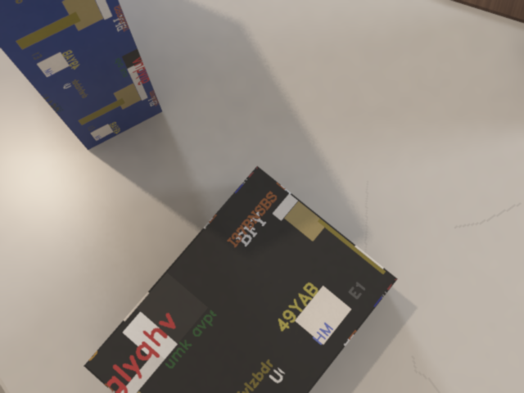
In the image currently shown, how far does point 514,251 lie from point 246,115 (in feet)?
0.386

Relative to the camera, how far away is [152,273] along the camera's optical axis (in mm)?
248

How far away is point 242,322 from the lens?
21.8cm

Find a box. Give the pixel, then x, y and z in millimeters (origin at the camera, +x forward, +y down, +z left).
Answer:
(246, 304), at (220, 36, 5)

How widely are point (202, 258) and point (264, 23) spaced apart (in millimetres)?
108

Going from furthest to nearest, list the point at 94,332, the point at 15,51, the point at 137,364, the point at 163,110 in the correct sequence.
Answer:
1. the point at 163,110
2. the point at 94,332
3. the point at 137,364
4. the point at 15,51

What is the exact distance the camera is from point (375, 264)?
22.3 cm

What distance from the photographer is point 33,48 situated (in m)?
0.177

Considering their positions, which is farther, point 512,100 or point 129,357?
point 512,100

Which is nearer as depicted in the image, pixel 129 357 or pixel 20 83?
pixel 129 357

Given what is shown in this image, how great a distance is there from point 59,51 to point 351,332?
0.419 feet

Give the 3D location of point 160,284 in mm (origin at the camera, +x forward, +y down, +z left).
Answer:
(221, 30, 34)

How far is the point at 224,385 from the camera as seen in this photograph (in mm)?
214

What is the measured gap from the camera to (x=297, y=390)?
0.701 feet

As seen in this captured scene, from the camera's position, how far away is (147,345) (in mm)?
216

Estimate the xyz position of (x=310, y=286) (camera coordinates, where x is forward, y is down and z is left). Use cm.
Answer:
(22.1, 3.1, -1.7)

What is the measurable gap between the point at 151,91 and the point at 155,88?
26 millimetres

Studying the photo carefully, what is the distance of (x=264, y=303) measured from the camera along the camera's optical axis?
22.0 centimetres
